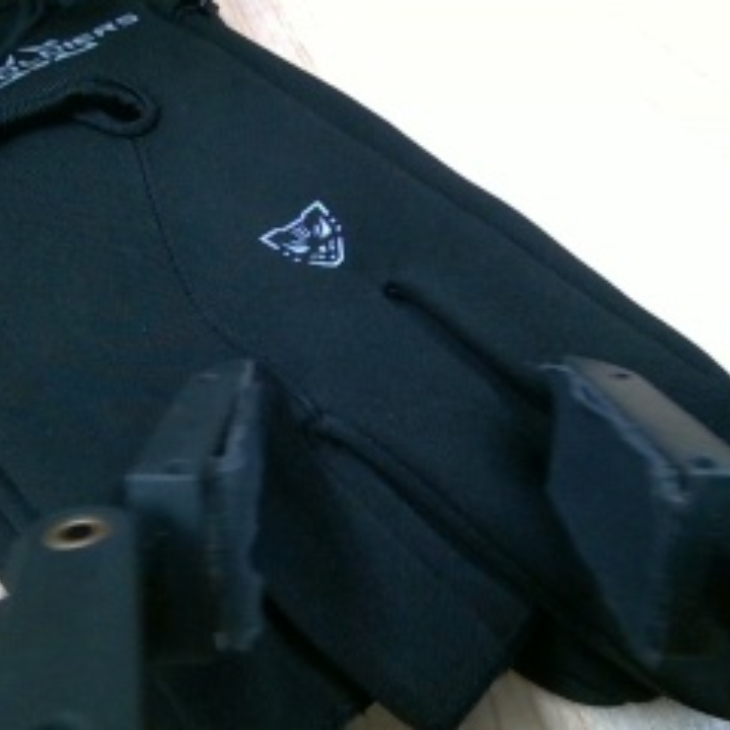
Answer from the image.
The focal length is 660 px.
**Question:** How much jaw opening does the small white logo located at (x=308, y=238) require?
**Answer:** approx. 1.1 cm

**Question:** I need the actual distance from the black fabric located at (x=150, y=217) to the small white logo located at (x=308, y=238), not the on-screen one.
**Answer:** approx. 3.3 cm

